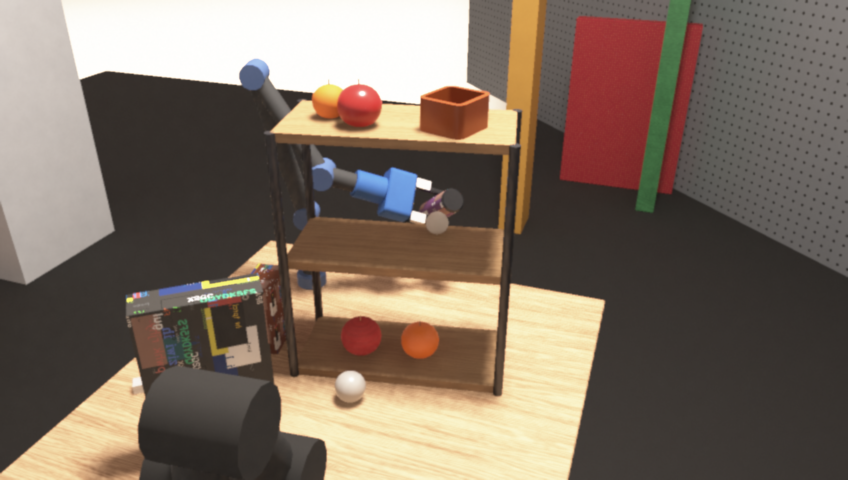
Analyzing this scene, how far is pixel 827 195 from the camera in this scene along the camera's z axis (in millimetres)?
3367

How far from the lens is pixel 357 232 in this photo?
1.312m

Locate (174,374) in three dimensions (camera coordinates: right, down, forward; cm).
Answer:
(-24.7, 13.3, 68.0)

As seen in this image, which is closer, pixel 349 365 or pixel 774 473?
pixel 349 365

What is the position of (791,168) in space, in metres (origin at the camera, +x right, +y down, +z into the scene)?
(1.878, -0.365, 3.518)

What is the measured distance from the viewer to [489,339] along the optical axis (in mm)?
1409

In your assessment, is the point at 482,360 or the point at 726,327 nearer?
the point at 482,360

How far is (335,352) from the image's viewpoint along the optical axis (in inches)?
53.86

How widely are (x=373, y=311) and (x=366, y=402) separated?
29.8 cm

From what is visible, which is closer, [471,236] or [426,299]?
[471,236]

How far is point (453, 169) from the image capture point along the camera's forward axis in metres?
4.555

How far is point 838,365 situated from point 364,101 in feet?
8.244

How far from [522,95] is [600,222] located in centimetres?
92.9

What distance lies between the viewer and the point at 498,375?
125.6 cm

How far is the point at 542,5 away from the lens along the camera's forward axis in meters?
3.268

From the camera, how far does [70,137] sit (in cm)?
335.5

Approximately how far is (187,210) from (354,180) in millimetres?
2814
